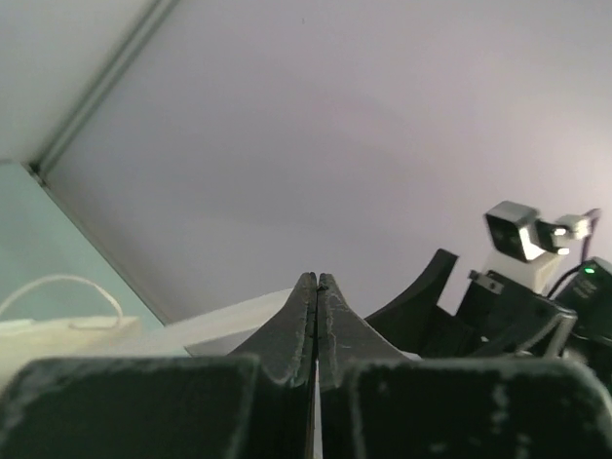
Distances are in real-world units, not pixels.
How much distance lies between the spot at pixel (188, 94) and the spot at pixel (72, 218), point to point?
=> Straight line: 34.3 cm.
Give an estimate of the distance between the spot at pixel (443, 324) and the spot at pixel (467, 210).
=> About 36.8 cm, straight-line.
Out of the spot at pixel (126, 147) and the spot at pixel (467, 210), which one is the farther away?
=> It's the spot at pixel (126, 147).
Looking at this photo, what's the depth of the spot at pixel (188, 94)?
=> Looks like 75.1 cm.
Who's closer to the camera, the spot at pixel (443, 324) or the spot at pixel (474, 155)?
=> The spot at pixel (443, 324).
